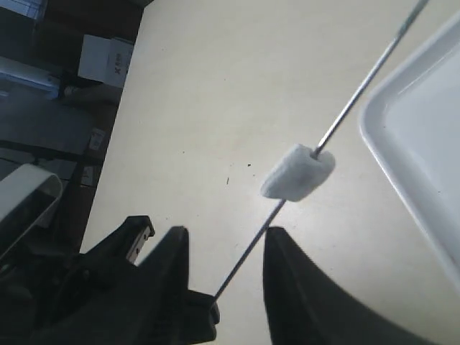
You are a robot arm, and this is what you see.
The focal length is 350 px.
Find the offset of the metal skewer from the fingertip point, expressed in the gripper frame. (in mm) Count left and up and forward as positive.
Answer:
(-127, 38, 201)
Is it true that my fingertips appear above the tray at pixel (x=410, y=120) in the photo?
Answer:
no
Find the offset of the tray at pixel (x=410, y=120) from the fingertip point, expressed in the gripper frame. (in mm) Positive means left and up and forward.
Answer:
(-139, 4, 159)
